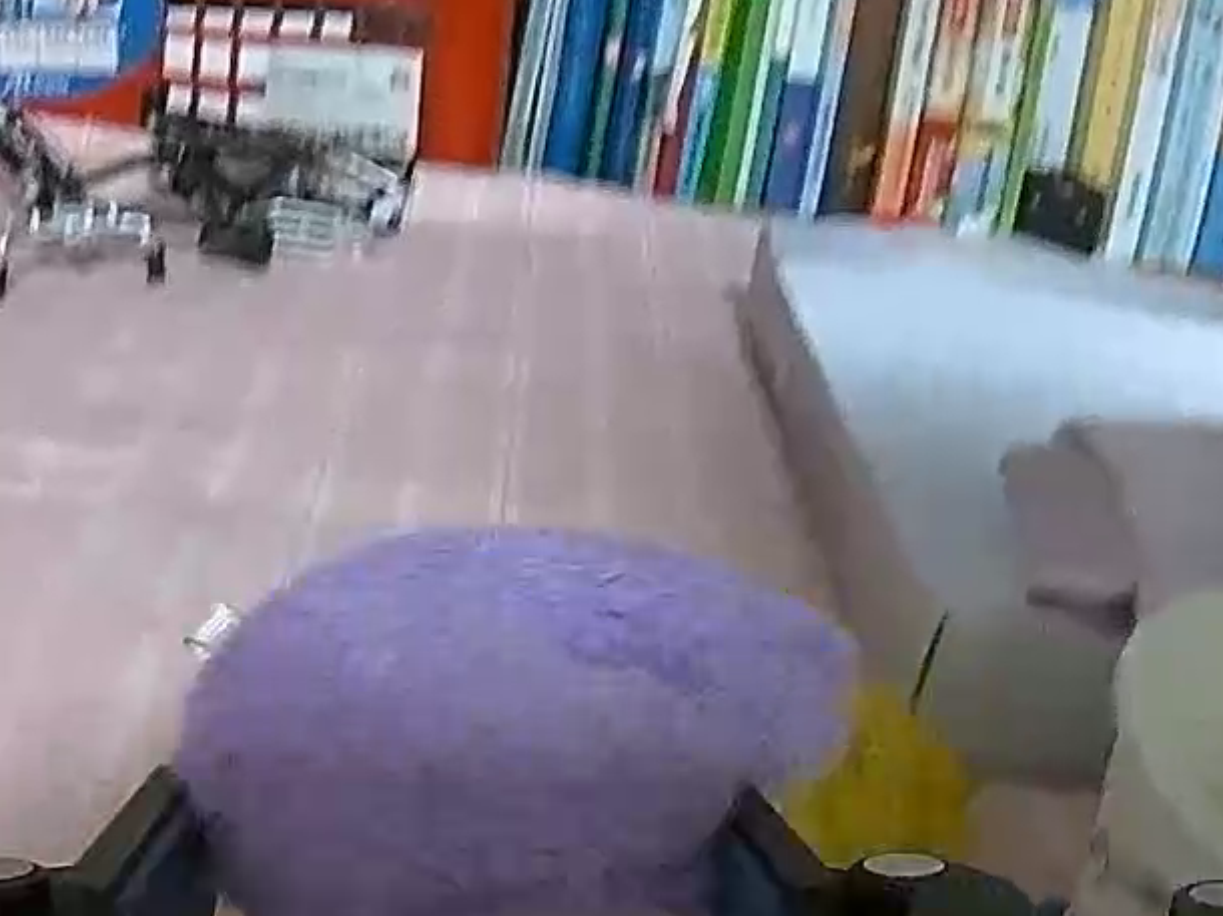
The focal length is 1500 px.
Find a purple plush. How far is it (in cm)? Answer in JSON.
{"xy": [450, 754], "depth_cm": 13.7}
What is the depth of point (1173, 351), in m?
0.472
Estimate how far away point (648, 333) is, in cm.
46.3
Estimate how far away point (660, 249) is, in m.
0.538
